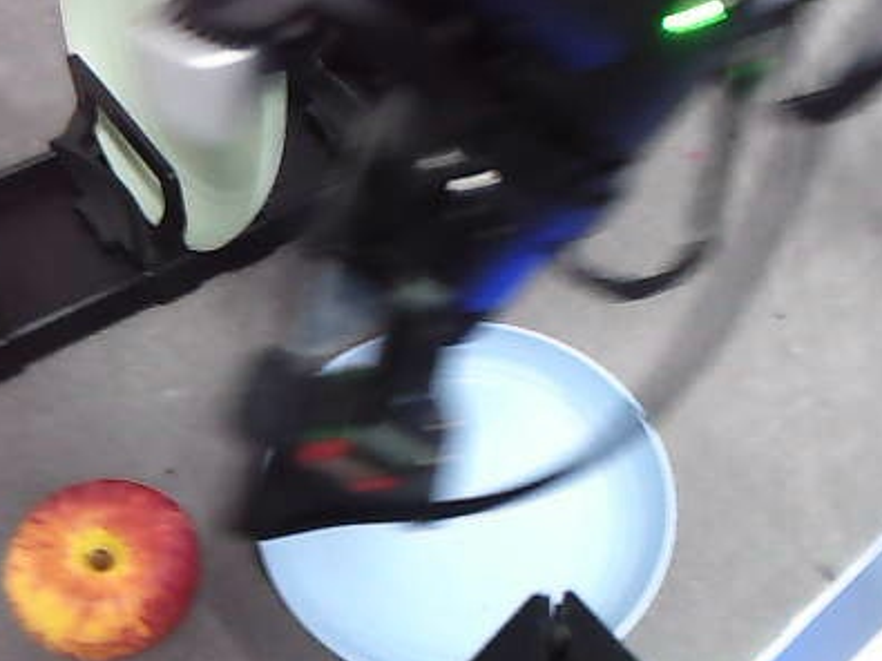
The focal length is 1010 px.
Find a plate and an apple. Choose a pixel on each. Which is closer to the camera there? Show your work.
Plate: at (405, 599), depth ≈ 46.9 cm
Apple: at (101, 559), depth ≈ 40.6 cm
Compare the depths: 40.6 < 46.9
Closer: apple
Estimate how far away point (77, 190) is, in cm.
55.5
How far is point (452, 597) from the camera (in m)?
0.472
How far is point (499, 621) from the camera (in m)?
0.469
